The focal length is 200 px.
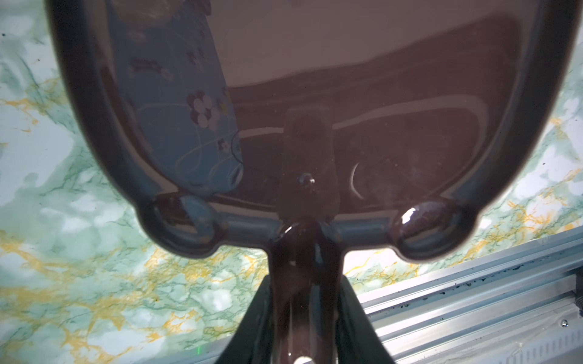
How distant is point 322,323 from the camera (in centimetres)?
6.5

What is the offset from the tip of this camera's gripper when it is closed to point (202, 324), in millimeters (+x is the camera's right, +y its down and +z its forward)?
(-97, 89, 101)

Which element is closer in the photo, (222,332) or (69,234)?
(69,234)

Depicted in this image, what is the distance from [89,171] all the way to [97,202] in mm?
24

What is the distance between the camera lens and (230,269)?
194 millimetres

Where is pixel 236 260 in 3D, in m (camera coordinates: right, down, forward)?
(-0.064, 0.081, 0.194)

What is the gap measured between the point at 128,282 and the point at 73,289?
0.131 ft

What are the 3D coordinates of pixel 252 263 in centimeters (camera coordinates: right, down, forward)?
(-4.9, 8.5, 19.7)

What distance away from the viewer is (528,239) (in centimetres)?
25.5

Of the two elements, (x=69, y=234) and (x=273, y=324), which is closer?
(x=273, y=324)

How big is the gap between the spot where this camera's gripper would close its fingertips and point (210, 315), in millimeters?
158

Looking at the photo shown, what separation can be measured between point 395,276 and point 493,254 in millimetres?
132

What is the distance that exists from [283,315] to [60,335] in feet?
0.80

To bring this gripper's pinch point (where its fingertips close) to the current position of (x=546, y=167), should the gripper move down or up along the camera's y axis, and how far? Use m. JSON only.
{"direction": "up", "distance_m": 0.051}

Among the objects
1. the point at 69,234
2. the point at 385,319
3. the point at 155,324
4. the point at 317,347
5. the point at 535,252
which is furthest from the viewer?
the point at 535,252

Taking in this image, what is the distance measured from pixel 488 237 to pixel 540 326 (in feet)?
0.54

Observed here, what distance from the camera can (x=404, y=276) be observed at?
22.9 cm

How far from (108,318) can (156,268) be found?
0.06 meters

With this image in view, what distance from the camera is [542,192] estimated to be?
24.7 cm

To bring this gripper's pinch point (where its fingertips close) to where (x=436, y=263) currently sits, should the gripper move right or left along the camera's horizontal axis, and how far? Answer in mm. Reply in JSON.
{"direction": "right", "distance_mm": 152}

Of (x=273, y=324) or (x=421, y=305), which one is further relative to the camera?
(x=421, y=305)

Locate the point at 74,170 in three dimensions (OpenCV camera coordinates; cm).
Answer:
(-18.2, 0.1, 16.2)

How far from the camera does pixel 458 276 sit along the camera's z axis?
0.26 m

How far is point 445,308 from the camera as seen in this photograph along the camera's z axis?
0.25 m

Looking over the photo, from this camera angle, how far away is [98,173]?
0.540 feet

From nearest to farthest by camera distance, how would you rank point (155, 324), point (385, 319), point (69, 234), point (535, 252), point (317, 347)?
1. point (317, 347)
2. point (69, 234)
3. point (155, 324)
4. point (385, 319)
5. point (535, 252)

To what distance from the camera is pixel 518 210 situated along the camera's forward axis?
0.802 feet
